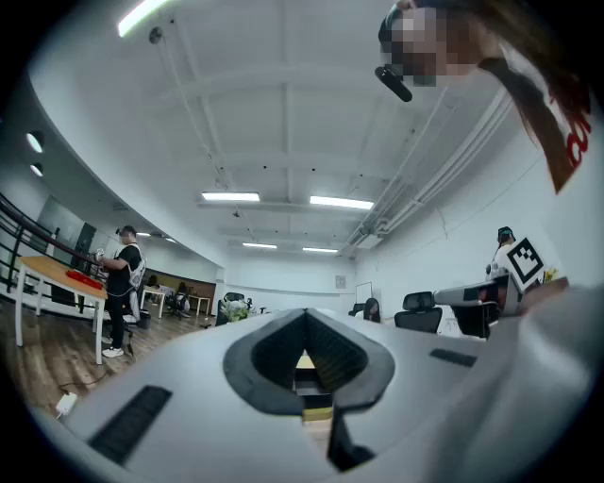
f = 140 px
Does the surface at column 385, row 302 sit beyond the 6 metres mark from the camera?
No.
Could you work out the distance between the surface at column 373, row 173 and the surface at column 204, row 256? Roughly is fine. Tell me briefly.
Straight line: 5.4 metres.
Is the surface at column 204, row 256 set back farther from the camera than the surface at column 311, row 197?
Yes.
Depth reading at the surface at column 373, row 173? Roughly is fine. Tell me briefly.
Estimated at 2.6 metres.
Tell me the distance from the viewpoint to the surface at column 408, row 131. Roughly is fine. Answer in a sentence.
It's about 1.9 metres away.
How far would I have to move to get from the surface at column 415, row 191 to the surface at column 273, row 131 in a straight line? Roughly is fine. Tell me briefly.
Approximately 3.3 metres.
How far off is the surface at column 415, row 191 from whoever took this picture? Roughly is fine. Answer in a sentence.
I'd say 2.7 metres.
